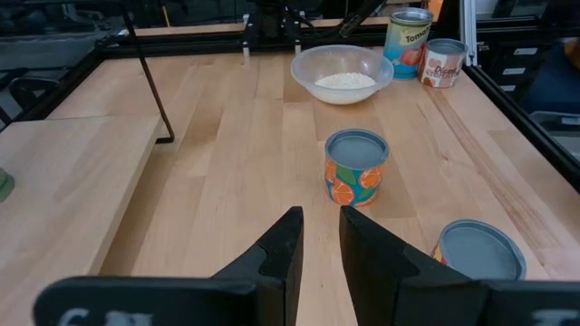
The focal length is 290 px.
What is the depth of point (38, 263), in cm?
23.1
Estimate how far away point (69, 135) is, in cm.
35.3
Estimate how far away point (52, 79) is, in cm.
51.0
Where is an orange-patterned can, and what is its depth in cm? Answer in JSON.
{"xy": [356, 167], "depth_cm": 28.8}
